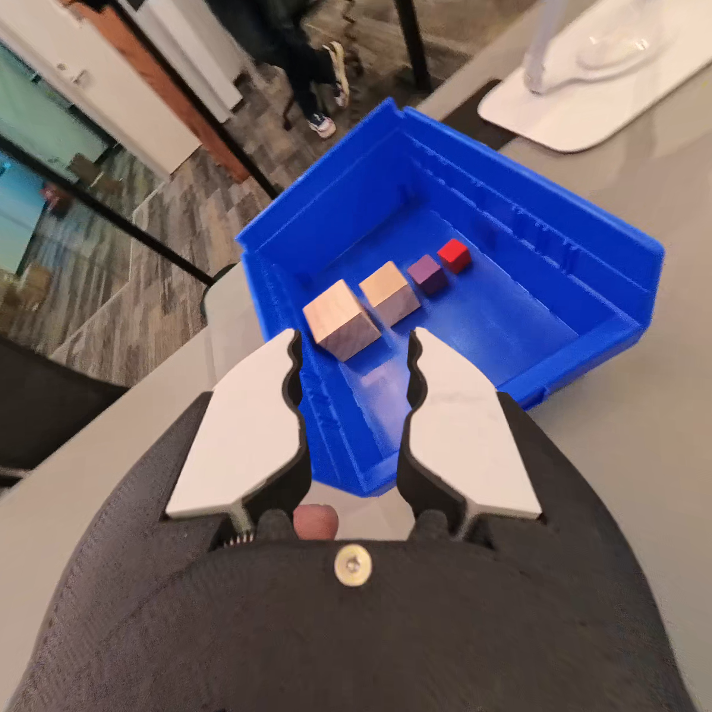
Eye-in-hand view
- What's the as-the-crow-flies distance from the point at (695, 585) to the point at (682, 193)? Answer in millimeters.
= 269
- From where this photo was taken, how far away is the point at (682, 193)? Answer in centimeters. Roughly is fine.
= 23
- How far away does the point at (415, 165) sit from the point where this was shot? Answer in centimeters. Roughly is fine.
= 32
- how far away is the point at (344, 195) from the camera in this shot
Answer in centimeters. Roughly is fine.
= 34
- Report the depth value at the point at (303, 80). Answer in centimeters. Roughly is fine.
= 183
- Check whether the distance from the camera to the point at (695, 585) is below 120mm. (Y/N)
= N
